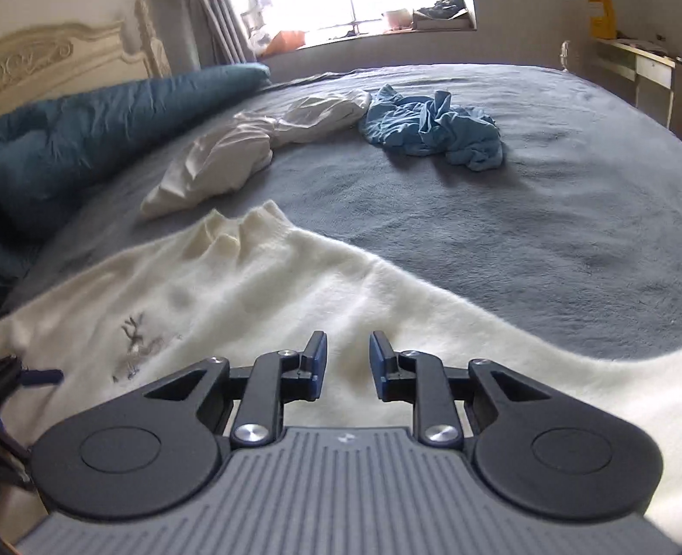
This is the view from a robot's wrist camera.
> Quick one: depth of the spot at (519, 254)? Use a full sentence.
In camera coordinates, the spot at (519, 254) has a depth of 22.3 cm.
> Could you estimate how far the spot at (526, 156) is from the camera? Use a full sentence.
The distance between the camera and the spot at (526, 156) comes out to 32.5 cm.
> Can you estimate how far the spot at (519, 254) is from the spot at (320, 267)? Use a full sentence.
Taking depth into account, the spot at (320, 267) and the spot at (519, 254) are 15.7 cm apart.
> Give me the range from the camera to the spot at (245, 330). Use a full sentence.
From where the picture was taken, the spot at (245, 330) is about 20.3 cm away.
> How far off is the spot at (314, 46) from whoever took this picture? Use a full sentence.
The image puts the spot at (314, 46) at a depth of 152.6 cm.
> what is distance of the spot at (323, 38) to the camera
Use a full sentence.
The range from the camera to the spot at (323, 38) is 195.1 cm.
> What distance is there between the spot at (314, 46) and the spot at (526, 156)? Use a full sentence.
The spot at (314, 46) and the spot at (526, 156) are 175.4 cm apart.
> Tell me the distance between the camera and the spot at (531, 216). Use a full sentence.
In this image, the depth of the spot at (531, 216) is roughly 25.1 cm.
